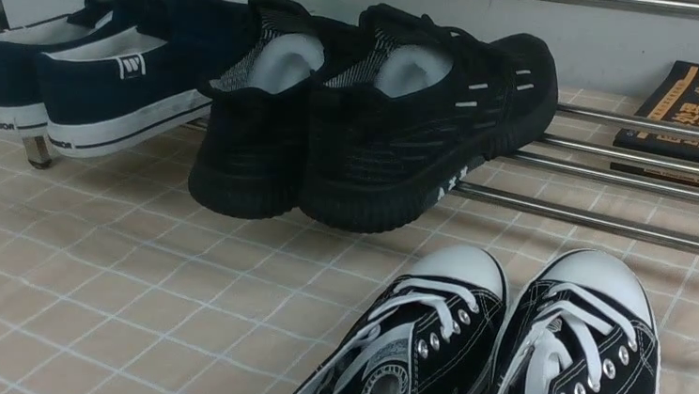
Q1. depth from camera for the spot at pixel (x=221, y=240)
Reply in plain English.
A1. 70.0 cm, roughly.

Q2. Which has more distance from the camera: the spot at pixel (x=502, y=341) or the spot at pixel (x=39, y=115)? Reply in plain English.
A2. That's the spot at pixel (x=39, y=115).

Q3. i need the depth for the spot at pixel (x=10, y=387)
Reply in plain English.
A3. I'd say 55.9 cm.

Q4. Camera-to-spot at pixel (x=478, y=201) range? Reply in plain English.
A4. It's 71.9 cm away.

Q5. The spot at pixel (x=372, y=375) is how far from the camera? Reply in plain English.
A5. It's roughly 42.1 cm from the lens.

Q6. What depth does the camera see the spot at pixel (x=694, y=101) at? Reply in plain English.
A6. I'd say 80.9 cm.

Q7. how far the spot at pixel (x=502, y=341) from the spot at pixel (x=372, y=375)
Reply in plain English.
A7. Roughly 9.3 cm.

